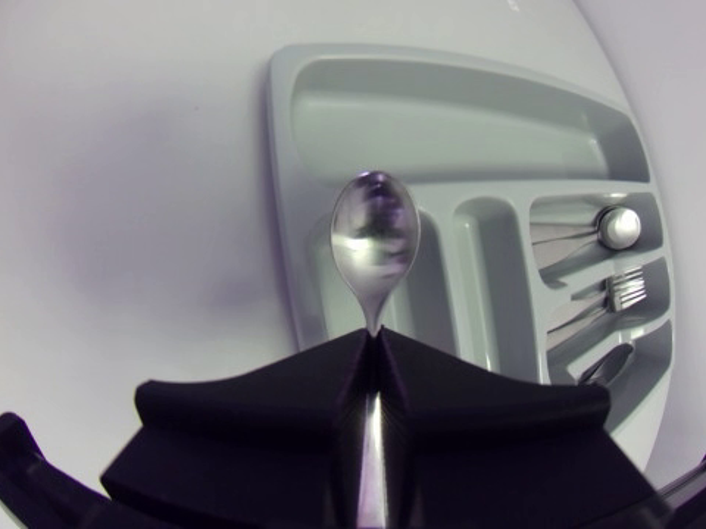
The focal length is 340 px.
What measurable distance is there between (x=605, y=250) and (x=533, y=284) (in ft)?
0.58

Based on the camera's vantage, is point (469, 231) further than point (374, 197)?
Yes

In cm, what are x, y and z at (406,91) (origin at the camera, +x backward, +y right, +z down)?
(-18.5, 3.2, -10.6)

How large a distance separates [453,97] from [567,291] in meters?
0.14

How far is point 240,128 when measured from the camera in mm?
163

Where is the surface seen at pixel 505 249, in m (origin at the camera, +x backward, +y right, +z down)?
(-0.171, 0.083, -0.008)

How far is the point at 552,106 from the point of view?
0.21 metres

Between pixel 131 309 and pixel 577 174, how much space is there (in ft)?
1.19

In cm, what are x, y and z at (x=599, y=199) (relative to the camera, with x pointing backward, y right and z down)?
(-22.8, 21.1, -5.4)

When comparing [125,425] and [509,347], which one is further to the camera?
[509,347]

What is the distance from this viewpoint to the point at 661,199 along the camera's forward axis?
1.203 ft

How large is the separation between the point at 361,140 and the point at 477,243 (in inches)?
3.59

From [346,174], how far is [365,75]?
0.06 meters

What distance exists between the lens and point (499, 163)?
22.1cm

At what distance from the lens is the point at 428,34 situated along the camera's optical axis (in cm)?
21.6

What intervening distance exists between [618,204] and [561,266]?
0.12 meters

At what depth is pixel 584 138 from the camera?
0.899ft

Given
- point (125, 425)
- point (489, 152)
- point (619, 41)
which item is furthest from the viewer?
point (619, 41)

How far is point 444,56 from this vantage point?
162 mm

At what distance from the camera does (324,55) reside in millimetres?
145

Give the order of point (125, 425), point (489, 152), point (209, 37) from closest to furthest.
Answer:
point (125, 425) < point (209, 37) < point (489, 152)

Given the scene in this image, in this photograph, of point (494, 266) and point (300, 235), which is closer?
point (300, 235)

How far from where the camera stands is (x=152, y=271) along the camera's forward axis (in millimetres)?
142
